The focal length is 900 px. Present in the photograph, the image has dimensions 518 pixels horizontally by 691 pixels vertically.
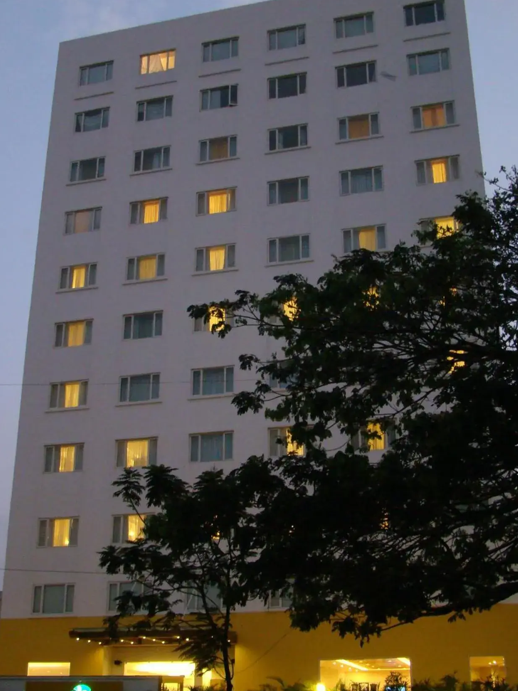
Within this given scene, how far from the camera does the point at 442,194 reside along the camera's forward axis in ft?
108

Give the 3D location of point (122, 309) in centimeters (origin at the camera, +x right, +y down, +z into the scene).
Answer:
(-521, -137, 3427)

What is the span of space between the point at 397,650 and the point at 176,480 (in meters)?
14.2

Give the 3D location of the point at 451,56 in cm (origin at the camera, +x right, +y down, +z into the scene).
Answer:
(748, -1119, 3507)

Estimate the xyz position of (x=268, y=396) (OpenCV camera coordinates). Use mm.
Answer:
(342, 1755, 31096)

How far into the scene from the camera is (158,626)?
90.1ft

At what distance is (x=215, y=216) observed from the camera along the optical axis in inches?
1371

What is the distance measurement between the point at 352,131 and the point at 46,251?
13001mm

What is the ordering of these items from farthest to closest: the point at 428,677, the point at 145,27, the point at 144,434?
the point at 145,27 > the point at 144,434 > the point at 428,677

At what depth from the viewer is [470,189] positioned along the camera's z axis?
31.4m

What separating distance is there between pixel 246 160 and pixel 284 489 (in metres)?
24.0

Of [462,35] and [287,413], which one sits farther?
[462,35]

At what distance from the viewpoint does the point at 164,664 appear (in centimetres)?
3001

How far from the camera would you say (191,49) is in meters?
38.5

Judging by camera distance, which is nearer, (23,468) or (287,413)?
(287,413)

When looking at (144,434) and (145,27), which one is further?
(145,27)

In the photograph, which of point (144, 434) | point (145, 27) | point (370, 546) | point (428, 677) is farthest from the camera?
point (145, 27)

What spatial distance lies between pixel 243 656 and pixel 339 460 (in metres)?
17.6

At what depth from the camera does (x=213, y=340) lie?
107ft

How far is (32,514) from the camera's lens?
105 ft

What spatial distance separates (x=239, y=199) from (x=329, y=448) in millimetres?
10632

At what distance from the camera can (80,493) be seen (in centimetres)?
3202

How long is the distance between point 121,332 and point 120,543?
26.2 feet
